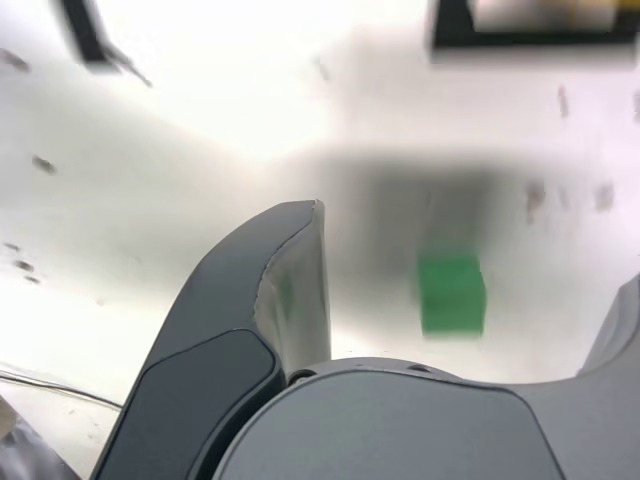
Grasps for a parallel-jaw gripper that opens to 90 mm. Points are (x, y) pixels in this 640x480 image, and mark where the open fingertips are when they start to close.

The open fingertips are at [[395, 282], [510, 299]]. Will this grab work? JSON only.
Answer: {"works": true}

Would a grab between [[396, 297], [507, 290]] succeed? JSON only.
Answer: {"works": true}

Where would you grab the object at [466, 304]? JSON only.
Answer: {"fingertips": [[403, 301], [501, 289]]}

